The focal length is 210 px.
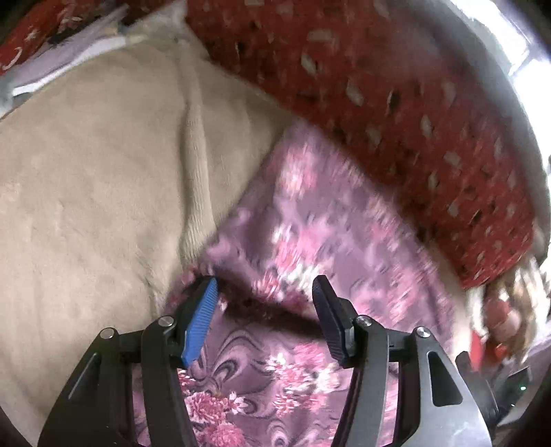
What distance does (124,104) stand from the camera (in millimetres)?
146

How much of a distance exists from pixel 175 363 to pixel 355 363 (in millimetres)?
66

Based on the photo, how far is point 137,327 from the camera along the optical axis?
3.84 inches

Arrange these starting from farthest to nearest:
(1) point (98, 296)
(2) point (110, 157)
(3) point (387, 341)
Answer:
(2) point (110, 157) → (1) point (98, 296) → (3) point (387, 341)

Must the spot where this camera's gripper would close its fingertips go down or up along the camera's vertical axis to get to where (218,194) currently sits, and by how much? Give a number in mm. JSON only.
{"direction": "up", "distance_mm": 56}

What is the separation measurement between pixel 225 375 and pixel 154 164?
0.488 ft

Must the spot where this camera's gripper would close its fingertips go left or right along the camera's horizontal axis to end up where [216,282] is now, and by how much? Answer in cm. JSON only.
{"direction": "left", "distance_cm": 2.8}

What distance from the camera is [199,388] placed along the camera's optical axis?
3.61 inches

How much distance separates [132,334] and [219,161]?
13.4 centimetres

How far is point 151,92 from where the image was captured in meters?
0.167

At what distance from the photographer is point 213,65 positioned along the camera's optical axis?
0.256 metres

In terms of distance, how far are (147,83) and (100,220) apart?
0.172 meters

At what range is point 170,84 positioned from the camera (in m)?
0.184

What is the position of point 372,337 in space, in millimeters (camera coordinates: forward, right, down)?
(64, 39, 42)

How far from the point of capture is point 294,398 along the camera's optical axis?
112 millimetres

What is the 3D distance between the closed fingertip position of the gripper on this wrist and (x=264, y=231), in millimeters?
31

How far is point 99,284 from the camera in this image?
0.096m

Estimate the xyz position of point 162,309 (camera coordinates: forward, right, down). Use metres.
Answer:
(0.106, -0.060, 0.050)

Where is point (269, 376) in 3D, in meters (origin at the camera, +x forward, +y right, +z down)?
(0.112, 0.002, 0.099)

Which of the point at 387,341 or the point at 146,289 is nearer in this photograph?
the point at 387,341

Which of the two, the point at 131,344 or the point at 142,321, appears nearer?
the point at 131,344

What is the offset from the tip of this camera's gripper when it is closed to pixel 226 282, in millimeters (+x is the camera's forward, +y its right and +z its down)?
(-12, -23, -2)

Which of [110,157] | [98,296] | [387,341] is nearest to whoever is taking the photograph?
[387,341]

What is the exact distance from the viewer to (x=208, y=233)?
12.8 centimetres

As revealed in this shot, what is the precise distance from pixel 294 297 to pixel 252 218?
0.189ft

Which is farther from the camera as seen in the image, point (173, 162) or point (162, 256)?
point (173, 162)

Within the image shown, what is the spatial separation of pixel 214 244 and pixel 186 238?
0.057ft
